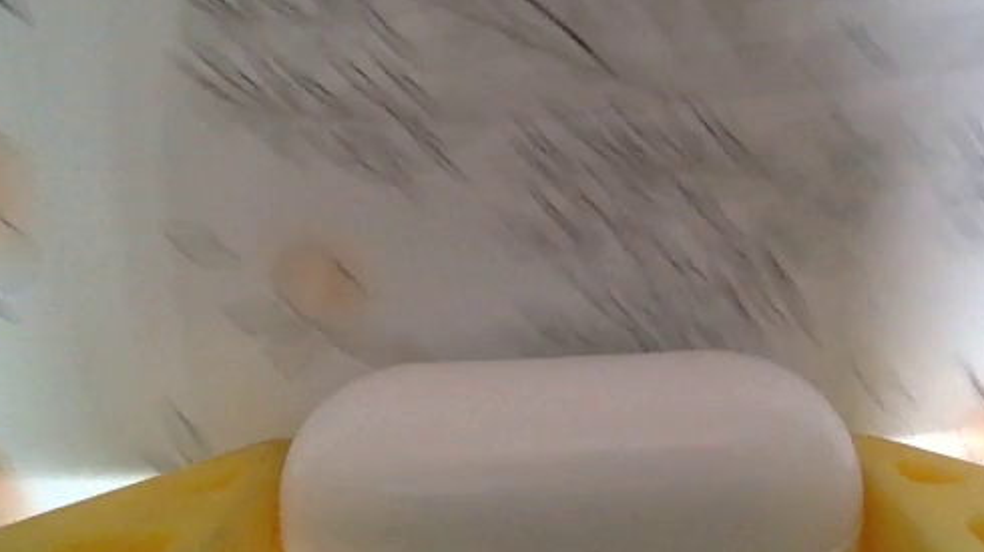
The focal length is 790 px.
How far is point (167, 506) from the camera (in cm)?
7.4
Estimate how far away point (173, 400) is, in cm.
9.7
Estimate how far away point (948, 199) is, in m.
0.09
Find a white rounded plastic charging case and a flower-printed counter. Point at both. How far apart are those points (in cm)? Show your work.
White rounded plastic charging case: at (571, 478), depth: about 7.3 cm
Flower-printed counter: at (567, 67), depth: about 8.6 cm
Gap in the image plane: about 4.1 cm
Depth gap = 8.6 - 7.3 = 1.3 cm
Straight-line distance = sqrt(gap in the image plane^2 + depth gap^2) = sqrt(4.1^2 + 1.3^2) = 4.3 cm
